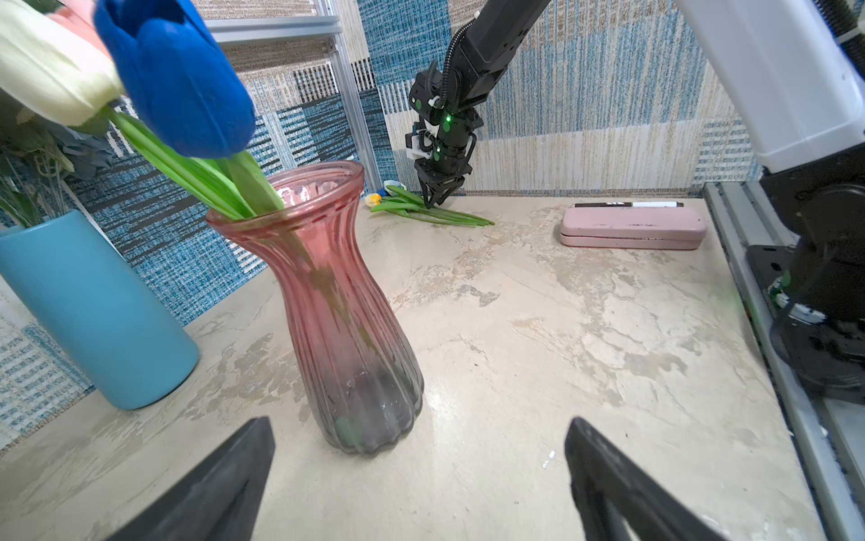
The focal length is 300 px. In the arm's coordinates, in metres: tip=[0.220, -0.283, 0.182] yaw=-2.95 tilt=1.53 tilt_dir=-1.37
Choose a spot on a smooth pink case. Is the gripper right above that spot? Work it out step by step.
Smooth pink case: at (632, 226)
Spot straight below the gripper: below the image
Offset right in the image ≈ 0.280 m
Offset up in the image ≈ 0.323 m
Image right, in the arm's axes = (cos(yaw), sin(yaw)) = (cos(-2.95), sin(-2.95)) = (-0.982, -0.190)
Image up, in the arm's axes = (-sin(yaw), cos(yaw)) = (0.190, -0.982)
Move = offset right × image right + offset up × image up = 0.280 × (-0.982, -0.190) + 0.323 × (0.190, -0.982) = (-0.214, -0.370) m
Target = tip + move = (0.220, -0.283) + (-0.214, -0.370) = (0.006, -0.653) m
Distance to move = √((-0.214)² + (-0.370)²) = 0.427 m
Lined up (within 0.02 m)? 0.427 ≥ 0.02, so no
